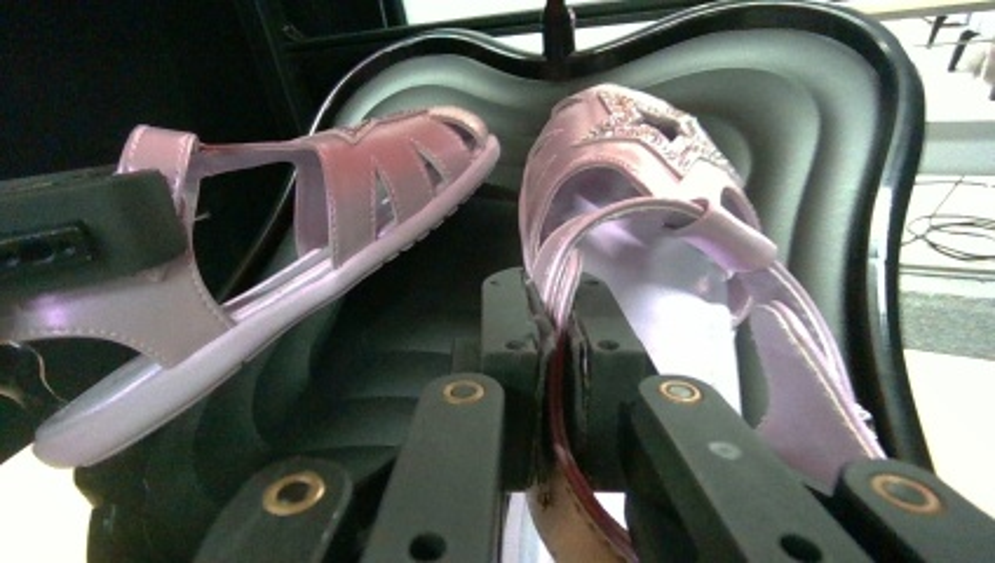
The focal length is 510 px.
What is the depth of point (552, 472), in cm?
8.4
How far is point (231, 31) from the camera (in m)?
1.103
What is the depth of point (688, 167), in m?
0.122
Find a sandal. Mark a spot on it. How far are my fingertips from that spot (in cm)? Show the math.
Where the fingertips would meet: at (536, 319), depth ≈ 11.2 cm
Sandal: at (388, 170), depth ≈ 16.7 cm
Forward = object depth - fingertip depth = 16.7 - 11.2 = 5.5 cm
Right of the fingertips ≈ -4.4 cm
Down from the fingertips ≈ -4.5 cm
Straight-line distance = sqrt(forward^2 + right^2 + down^2) = sqrt(5.5^2 + (-4.4)^2 + (-4.5)^2) = 8.4 cm
